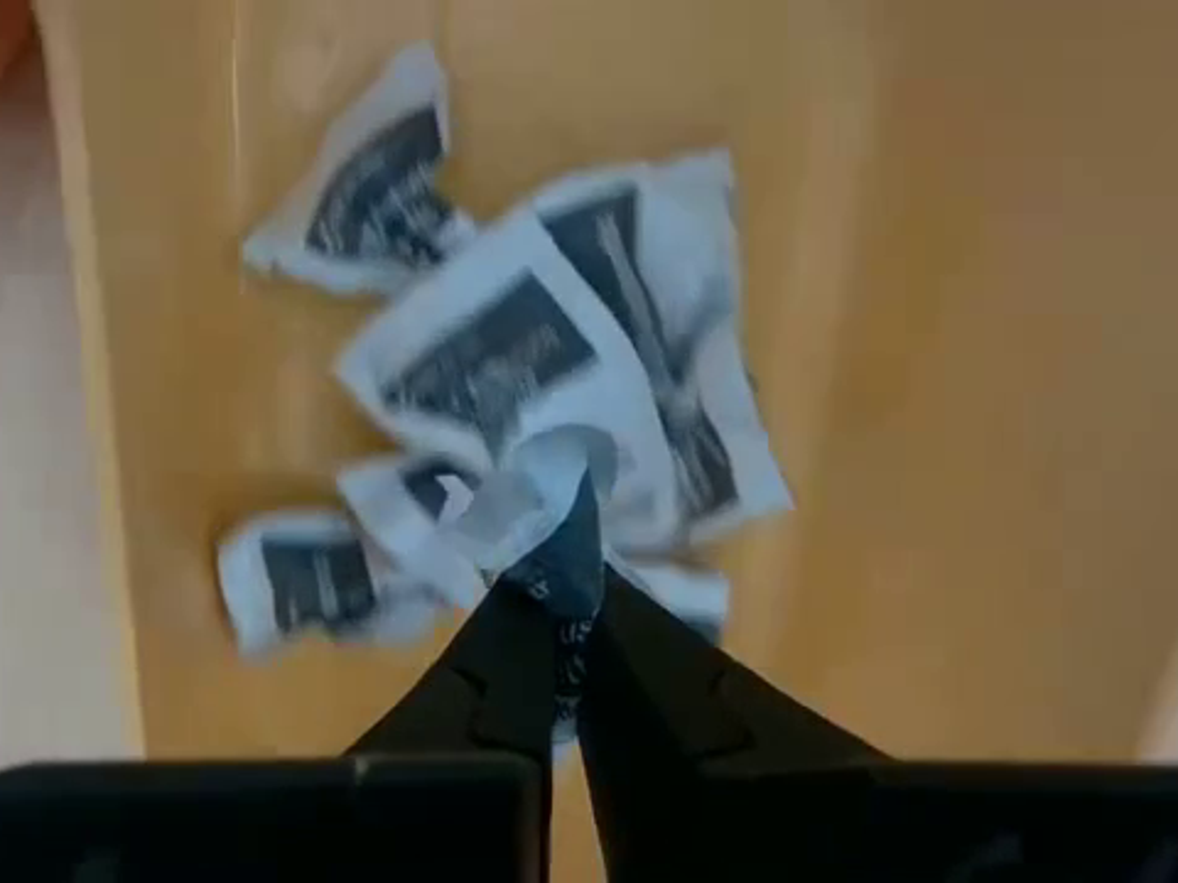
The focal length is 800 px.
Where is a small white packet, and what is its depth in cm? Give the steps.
Pixel: (366, 229)
Edges: (324, 142), (443, 256)
Size in the image = √((443 − 324)² + (256 − 142)²) = 165 px
Actual size ≈ 2.7 cm
Distance = focal length × actual size ÷ size in the image = 800 × 2.7 ÷ 165 = 13.1 cm
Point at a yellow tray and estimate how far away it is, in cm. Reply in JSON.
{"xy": [995, 145], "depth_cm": 12.1}
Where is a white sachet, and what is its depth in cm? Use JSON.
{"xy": [307, 577], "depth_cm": 15.3}
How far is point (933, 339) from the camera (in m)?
0.135
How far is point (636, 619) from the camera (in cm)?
8.5
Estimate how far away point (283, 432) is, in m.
0.147
